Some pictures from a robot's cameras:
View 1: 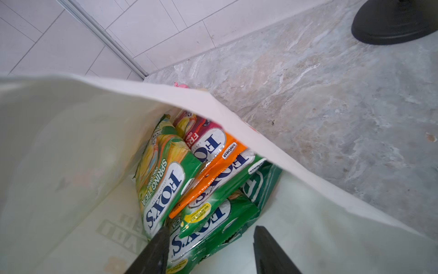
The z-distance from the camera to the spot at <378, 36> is 24.2 centimetres.
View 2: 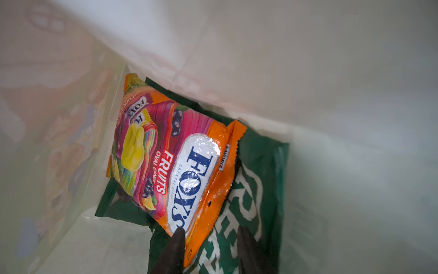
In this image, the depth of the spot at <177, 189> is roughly 14.4 centimetres.
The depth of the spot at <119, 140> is 17.1 centimetres.
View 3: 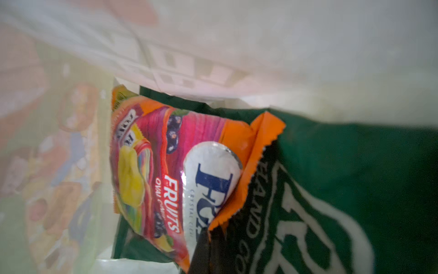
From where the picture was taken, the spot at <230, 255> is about 7.2 centimetres away.
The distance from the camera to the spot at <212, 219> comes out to 9.7 centimetres.
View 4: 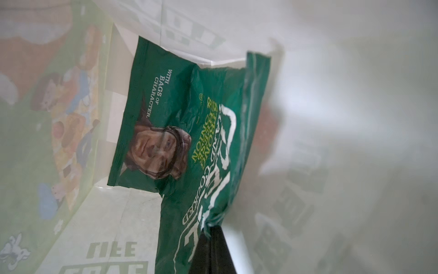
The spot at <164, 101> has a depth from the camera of 17.9 centimetres.
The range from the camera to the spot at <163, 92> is 17.7 centimetres.
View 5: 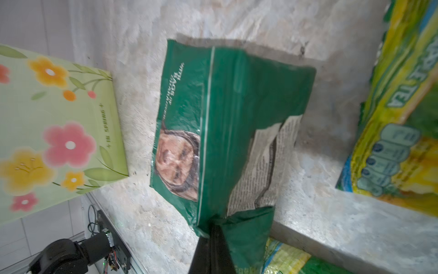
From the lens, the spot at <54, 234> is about 63.3 centimetres away.
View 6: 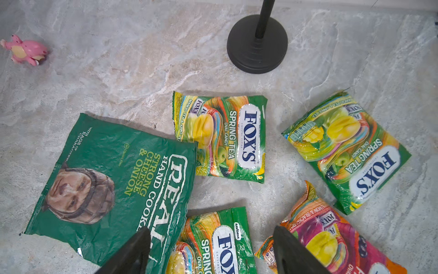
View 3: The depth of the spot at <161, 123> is 11.0 centimetres.
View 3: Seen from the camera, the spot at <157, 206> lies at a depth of 11.4 centimetres.
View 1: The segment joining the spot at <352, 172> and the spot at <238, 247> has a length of 18.0 centimetres.
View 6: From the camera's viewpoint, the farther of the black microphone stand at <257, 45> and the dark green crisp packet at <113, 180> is the black microphone stand.
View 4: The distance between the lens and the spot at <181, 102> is 18.2 centimetres.
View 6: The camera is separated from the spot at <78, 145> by 25.7 centimetres.
